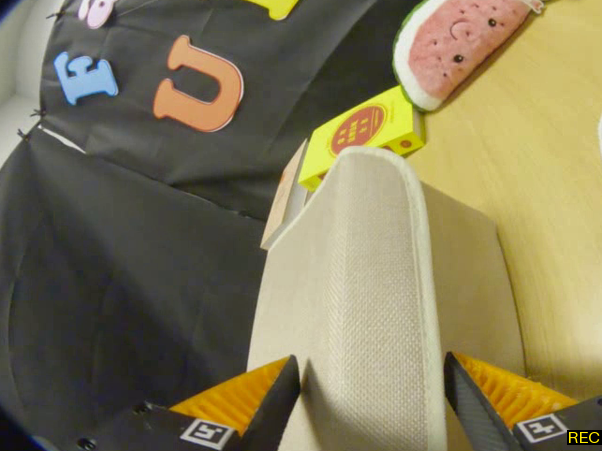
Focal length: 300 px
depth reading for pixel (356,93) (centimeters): 71.4
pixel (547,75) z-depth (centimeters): 22.5
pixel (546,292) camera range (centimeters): 17.5
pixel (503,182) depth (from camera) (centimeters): 26.5
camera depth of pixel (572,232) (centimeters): 16.7
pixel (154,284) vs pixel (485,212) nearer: pixel (485,212)
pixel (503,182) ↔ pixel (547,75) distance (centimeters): 17.9
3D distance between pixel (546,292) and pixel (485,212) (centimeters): 13.0
